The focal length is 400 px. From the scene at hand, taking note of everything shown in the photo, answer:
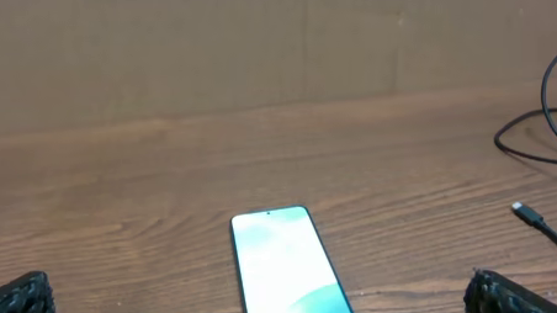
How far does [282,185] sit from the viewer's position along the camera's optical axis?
442mm

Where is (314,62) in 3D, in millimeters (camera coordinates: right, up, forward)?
(55, 145, 621)

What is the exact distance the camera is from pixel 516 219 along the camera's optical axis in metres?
0.387

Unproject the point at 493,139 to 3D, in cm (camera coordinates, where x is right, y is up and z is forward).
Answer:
(26.8, 2.1, 52.1)

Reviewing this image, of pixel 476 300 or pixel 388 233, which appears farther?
pixel 388 233

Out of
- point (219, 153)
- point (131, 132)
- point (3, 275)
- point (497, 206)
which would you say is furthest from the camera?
point (131, 132)

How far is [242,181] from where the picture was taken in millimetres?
451

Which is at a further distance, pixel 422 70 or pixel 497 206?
pixel 422 70

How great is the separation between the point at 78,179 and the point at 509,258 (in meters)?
0.450

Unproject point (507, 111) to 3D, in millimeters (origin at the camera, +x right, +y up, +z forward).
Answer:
(324, 64, 593)

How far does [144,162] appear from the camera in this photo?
49.5 cm

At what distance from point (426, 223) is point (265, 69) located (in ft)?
1.114

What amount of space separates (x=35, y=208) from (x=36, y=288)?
397 mm

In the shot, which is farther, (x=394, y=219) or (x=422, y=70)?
(x=422, y=70)

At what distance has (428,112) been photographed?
0.597m

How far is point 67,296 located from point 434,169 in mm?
392

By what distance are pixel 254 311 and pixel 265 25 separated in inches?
16.58

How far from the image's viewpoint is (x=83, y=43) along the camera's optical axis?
0.544 meters

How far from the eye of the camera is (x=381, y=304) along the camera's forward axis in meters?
0.304

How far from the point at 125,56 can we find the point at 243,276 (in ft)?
1.295

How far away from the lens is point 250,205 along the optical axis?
0.414 meters

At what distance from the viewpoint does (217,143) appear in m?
0.533

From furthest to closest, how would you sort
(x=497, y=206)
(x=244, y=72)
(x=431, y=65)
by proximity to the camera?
1. (x=431, y=65)
2. (x=244, y=72)
3. (x=497, y=206)
